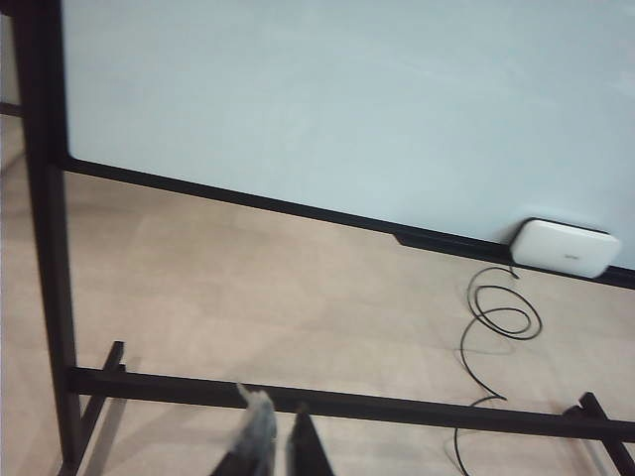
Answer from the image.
1. Please determine how far apart the dark stand bar at 347,402 and the spot at 511,25 are. Measure in centimeters. Return JSON.
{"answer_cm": 61.2}
2. Depth-wise, which is further back, the spot at 190,171 or the dark stand bar at 347,402? Return JSON.
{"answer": "dark stand bar at 347,402"}
3. Find the difference in distance from the camera, the spot at 435,308 versus the spot at 360,173. Measure in centimeters. Return JSON.
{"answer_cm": 103.5}
4. What's the distance from my viewpoint to the spot at 427,230, in centimeters? Return JSON.
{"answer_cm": 56.4}
